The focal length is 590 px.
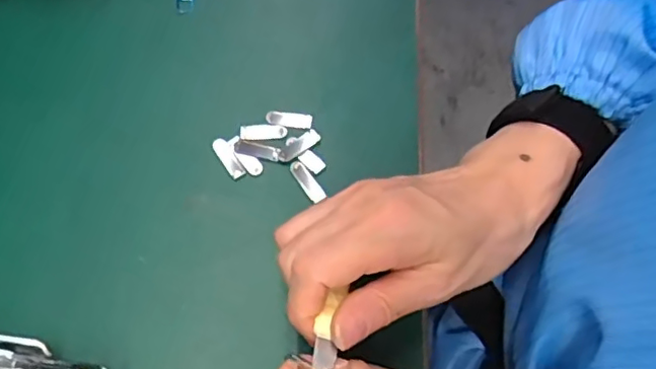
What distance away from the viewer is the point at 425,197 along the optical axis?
0.885 feet

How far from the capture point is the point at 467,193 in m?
0.287

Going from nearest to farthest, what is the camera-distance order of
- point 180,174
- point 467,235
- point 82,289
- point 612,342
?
point 612,342 → point 467,235 → point 82,289 → point 180,174

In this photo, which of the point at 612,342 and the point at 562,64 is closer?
the point at 612,342

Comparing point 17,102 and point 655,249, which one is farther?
point 17,102

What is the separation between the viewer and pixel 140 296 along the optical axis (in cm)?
31.0

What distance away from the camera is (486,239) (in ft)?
0.899

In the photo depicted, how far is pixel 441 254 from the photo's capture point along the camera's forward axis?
265 mm

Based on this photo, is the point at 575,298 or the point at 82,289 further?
the point at 82,289

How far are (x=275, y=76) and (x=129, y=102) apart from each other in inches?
3.71

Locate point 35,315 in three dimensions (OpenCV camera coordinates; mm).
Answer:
(-157, 71, 300)

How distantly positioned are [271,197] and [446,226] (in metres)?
0.109

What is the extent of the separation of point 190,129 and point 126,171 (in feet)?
0.155

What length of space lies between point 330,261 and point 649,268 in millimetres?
114

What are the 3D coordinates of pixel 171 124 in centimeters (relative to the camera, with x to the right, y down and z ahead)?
(-9.7, -3.7, 35.5)

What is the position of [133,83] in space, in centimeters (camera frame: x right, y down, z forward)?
(-12.5, -6.5, 36.3)

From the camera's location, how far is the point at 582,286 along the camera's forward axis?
0.846 feet

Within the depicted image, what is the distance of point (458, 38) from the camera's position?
132.3cm

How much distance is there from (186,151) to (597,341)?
22.6cm

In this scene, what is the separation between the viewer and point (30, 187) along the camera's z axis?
328mm

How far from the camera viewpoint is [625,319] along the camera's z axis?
0.772 feet

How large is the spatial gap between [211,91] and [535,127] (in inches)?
7.23

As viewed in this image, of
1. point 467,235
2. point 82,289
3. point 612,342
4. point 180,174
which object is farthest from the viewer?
point 180,174
